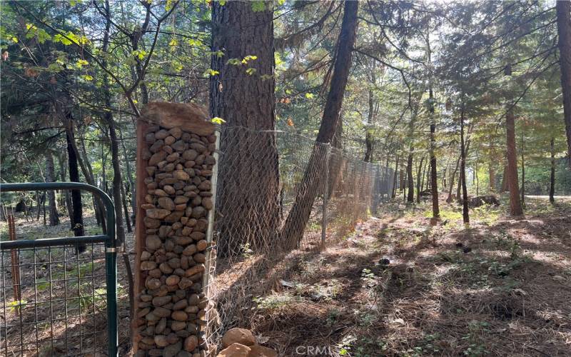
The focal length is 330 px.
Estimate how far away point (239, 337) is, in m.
2.355
